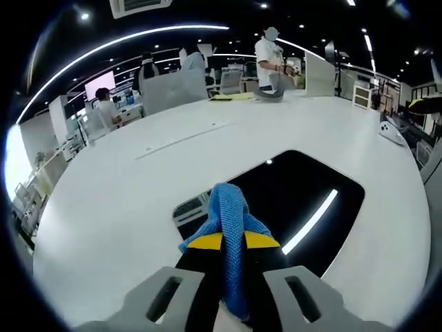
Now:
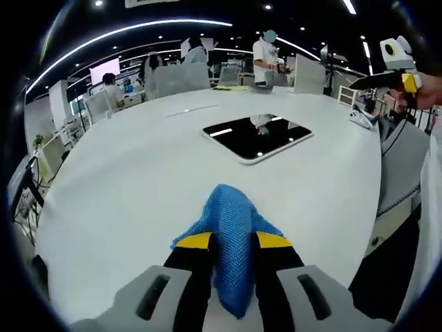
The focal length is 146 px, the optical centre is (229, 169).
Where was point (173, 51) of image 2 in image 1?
[172, 60]
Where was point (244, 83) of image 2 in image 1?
[247, 89]
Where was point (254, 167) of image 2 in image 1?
out of view
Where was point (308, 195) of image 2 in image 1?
out of view
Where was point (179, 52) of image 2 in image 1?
[178, 61]
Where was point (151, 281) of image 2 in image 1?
on the gripper
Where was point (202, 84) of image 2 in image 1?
[200, 94]
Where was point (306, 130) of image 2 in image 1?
[358, 186]
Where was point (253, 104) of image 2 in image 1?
[263, 125]
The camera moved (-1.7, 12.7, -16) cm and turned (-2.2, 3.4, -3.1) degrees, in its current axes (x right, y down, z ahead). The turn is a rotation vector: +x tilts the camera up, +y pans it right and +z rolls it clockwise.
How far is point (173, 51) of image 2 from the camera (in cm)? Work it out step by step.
In image 1: (172, 60)
Lens distortion: too large to triangulate
Depth ≈ 450.2 cm
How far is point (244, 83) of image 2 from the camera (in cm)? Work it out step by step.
In image 1: (247, 89)
Lens distortion: too large to triangulate
Depth ≈ 409.1 cm
